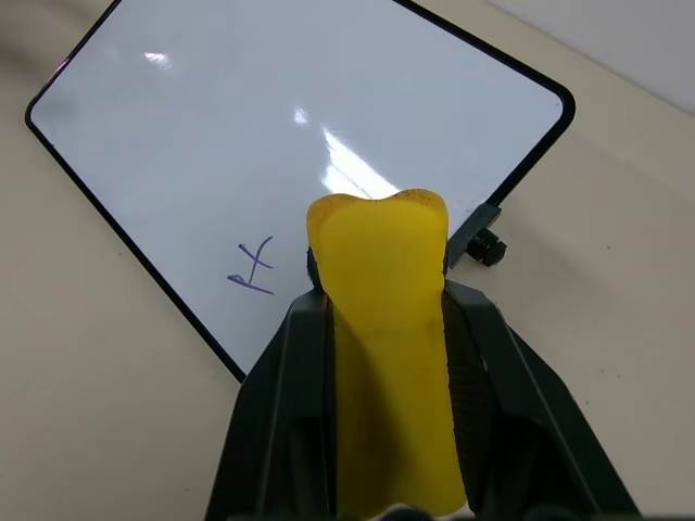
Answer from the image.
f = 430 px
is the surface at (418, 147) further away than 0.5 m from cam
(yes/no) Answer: no
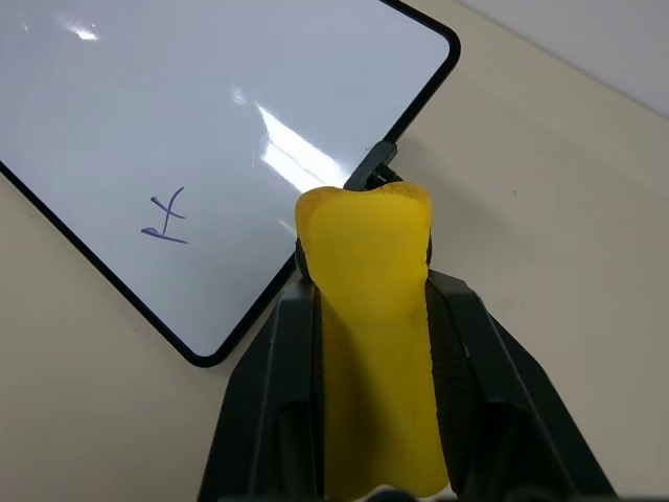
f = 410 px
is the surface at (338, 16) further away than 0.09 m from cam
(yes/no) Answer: yes
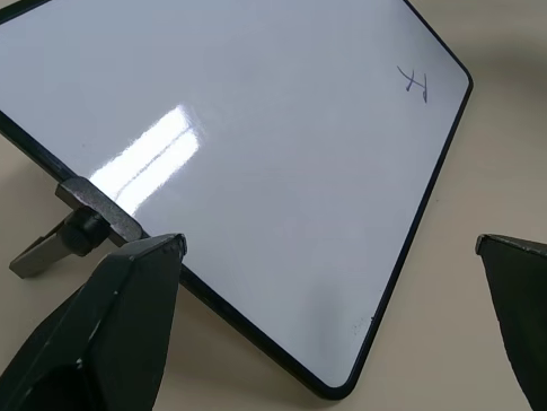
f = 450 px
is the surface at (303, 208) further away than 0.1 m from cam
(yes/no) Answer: yes
